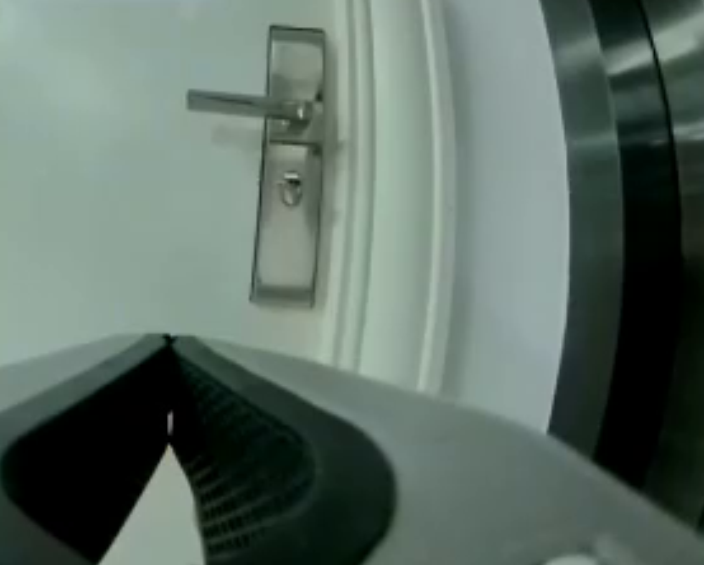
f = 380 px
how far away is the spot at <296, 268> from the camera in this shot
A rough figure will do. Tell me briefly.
The spot at <296, 268> is at a depth of 435 millimeters.
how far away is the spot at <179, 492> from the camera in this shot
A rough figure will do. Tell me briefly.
The spot at <179, 492> is at a depth of 425 millimeters.
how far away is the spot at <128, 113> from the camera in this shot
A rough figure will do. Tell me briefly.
The spot at <128, 113> is at a depth of 365 millimeters.
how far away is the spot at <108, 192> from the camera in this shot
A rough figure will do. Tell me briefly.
The spot at <108, 192> is at a depth of 372 millimeters.
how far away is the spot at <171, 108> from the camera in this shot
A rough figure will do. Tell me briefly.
The spot at <171, 108> is at a depth of 380 millimeters.
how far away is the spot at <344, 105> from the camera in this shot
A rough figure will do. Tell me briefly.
The spot at <344, 105> is at a depth of 426 millimeters.
